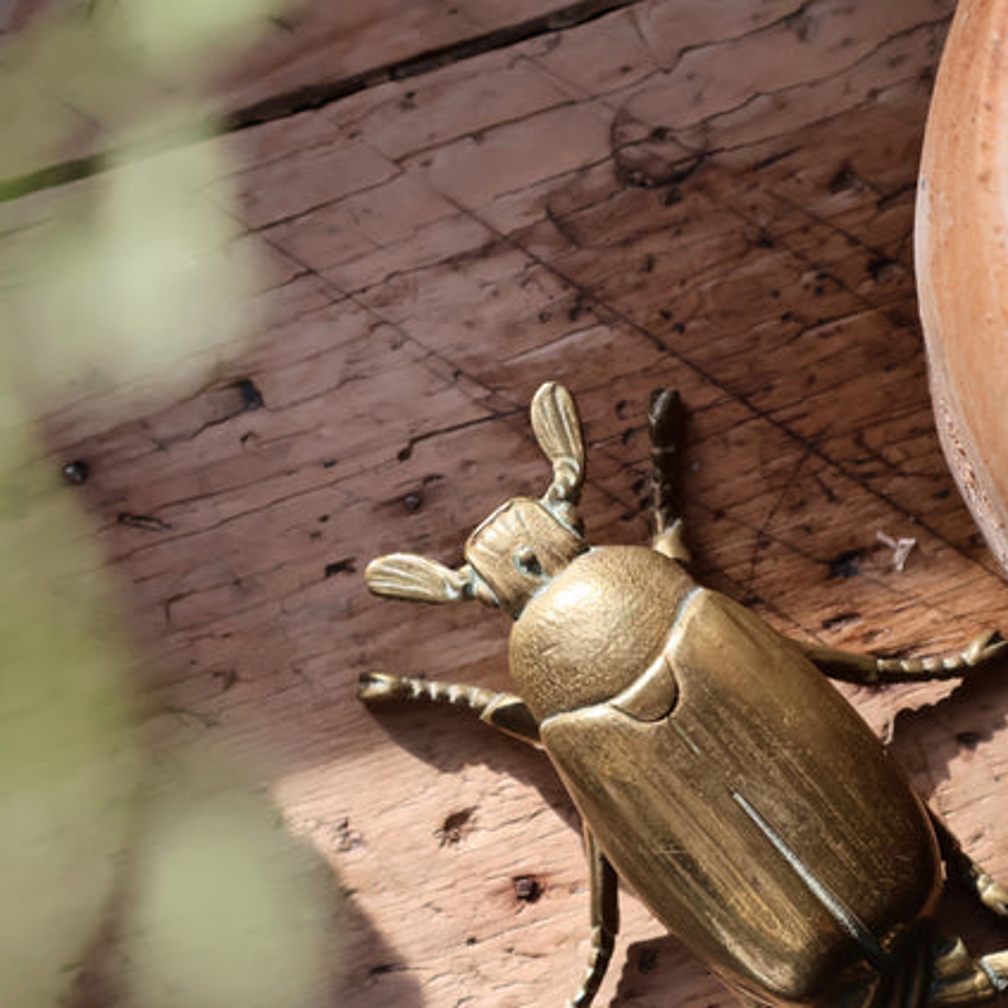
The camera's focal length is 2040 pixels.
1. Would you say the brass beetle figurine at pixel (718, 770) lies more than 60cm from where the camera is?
No.
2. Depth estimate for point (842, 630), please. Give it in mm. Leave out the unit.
305
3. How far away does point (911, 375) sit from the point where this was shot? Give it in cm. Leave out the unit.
30.6
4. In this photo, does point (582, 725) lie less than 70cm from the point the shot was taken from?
Yes.
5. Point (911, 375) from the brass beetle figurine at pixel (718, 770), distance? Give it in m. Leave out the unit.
0.071
